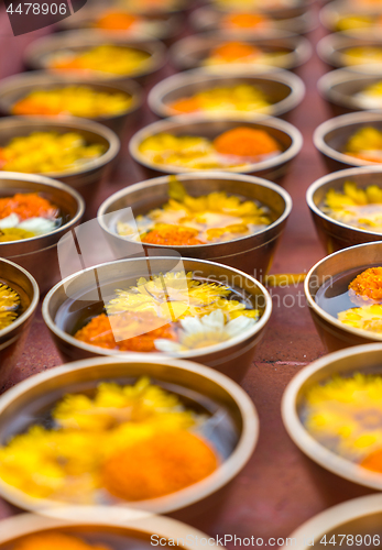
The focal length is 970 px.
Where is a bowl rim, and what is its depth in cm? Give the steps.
Location: (157, 355)
Edge pixels: (45, 316), (270, 316)
Apparent size = 270 - 45 = 225 px
Actual size ~ 12.1 cm
Distance = focal length * actual size / apparent size = 970 * 12.1 / 225 = 52.2 cm
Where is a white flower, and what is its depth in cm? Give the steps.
Location: (205, 332)
Edge pixels: (155, 347), (254, 319)
Apparent size = sqrt((254 - 155)**2 + (347 - 319)**2) = 103 px
Actual size ~ 5.8 cm
Distance = focal length * actual size / apparent size = 970 * 5.8 / 103 = 54.6 cm
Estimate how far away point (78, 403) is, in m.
0.51
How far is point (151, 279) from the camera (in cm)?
59.9
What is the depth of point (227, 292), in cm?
58.4
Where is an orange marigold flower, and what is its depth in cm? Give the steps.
Location: (159, 465)
Edge pixels: (102, 483), (213, 451)
Apparent size = sqrt((213 - 102)**2 + (483 - 451)**2) = 116 px
Actual size ~ 5.4 cm
Distance = focal length * actual size / apparent size = 970 * 5.4 / 116 = 45.2 cm
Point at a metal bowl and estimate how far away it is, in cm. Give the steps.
Location: (129, 272)
Edge pixels: (45, 300), (268, 318)
Apparent size = sqrt((268 - 45)**2 + (318 - 300)**2) = 224 px
Actual size ~ 13.0 cm
Distance = focal length * actual size / apparent size = 970 * 13.0 / 224 = 56.3 cm
